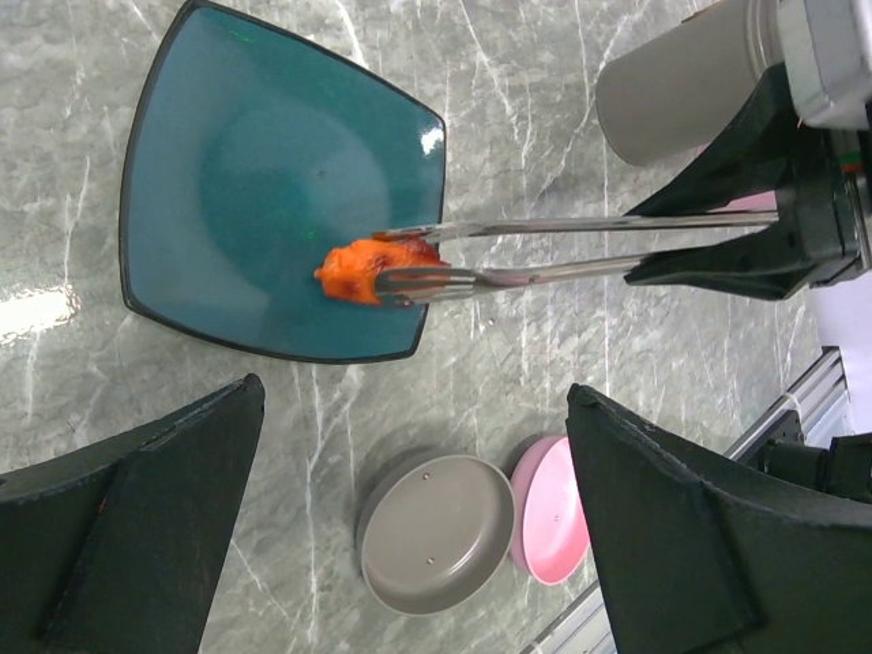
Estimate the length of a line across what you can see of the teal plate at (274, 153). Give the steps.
Physical span ≈ 18.6 cm
Edges: (246, 350), (322, 48)
Span in pixels = √((322 - 246)² + (350 - 48)²) = 311 px
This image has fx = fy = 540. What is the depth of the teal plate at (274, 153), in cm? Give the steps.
Distance = focal length × physical span / span in pixels = 540 × 18.6 / 311 = 32.3 cm
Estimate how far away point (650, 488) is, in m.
0.09
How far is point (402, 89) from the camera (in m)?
0.38
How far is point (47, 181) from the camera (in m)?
0.26
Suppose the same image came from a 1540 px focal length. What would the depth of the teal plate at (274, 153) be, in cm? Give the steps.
Distance = focal length × physical span / span in pixels = 1540 × 18.6 / 311 = 92.1 cm
